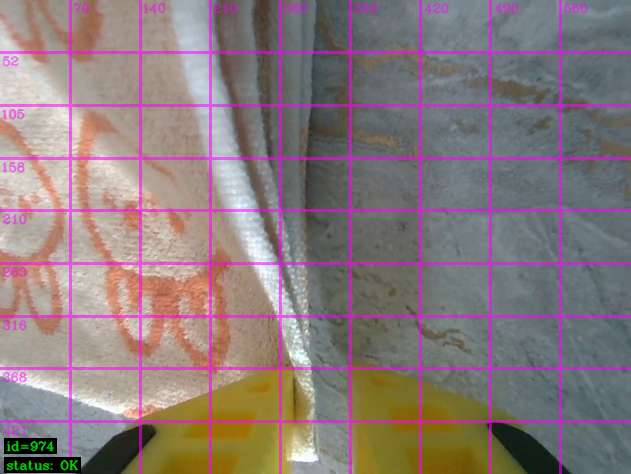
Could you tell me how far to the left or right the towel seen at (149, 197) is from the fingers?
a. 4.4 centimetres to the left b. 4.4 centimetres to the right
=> a
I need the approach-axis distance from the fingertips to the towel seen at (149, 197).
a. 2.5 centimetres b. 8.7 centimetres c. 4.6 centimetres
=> a
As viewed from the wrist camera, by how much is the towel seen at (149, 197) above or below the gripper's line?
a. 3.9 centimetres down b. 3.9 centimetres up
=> b
